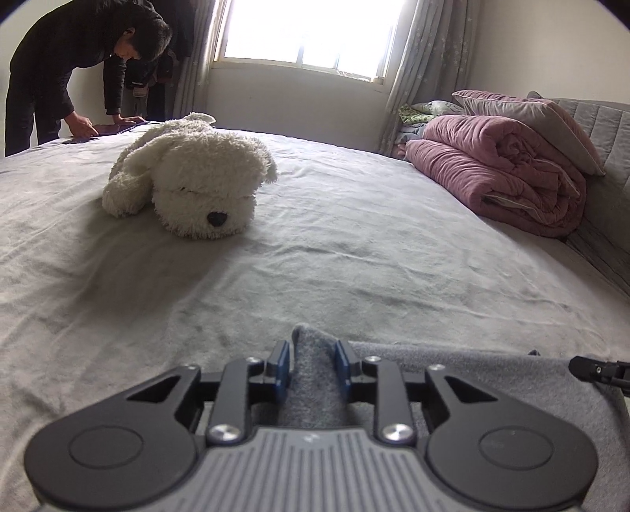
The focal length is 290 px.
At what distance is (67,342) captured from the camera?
0.144 metres

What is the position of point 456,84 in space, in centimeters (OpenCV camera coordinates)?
(120.2, -159.7, 182.1)

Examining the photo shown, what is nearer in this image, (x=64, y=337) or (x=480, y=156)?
(x=64, y=337)

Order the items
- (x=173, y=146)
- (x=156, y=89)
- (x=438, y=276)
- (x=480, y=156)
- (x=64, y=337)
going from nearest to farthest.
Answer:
(x=64, y=337) < (x=173, y=146) < (x=438, y=276) < (x=480, y=156) < (x=156, y=89)

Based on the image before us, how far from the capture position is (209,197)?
0.939 feet

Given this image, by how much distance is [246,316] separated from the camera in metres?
0.211

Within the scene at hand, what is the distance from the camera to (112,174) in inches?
13.77

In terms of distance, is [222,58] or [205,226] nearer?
[205,226]

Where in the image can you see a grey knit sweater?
[473, 370]

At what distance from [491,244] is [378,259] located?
29.7 cm

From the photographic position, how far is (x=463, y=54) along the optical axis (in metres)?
1.643

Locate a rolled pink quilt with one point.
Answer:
[504, 169]

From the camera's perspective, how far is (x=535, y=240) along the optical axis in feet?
2.139

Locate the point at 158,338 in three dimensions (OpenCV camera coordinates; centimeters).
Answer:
(-10.0, 4.0, 17.3)

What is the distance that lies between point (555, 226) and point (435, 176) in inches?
18.52

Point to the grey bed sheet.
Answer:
(374, 244)

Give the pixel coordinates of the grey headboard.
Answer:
(603, 130)

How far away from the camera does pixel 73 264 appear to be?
0.210 metres

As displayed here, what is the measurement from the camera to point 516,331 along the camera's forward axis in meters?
0.261

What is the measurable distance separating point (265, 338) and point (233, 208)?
0.166 m

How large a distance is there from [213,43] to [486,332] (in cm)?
262.9

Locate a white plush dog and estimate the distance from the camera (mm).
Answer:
(197, 177), 272 mm
